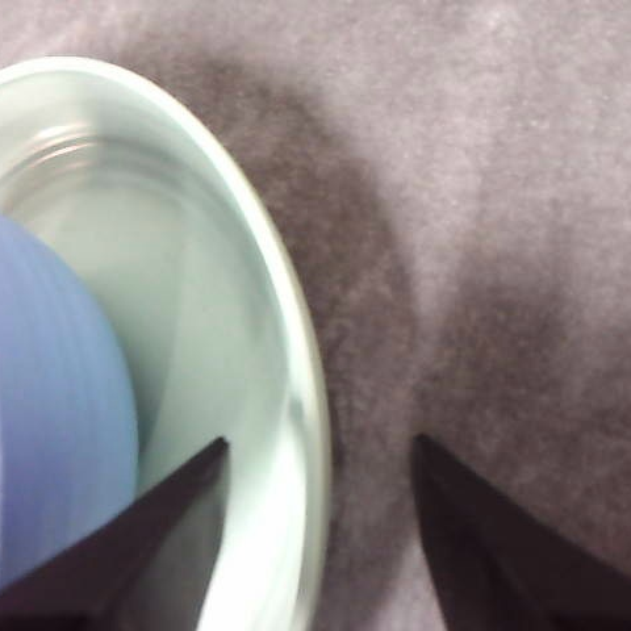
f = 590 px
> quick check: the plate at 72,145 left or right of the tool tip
left
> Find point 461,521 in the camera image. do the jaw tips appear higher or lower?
higher
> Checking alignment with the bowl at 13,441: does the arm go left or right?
left
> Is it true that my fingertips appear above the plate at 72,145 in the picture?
no
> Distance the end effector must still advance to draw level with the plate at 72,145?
7.9 centimetres
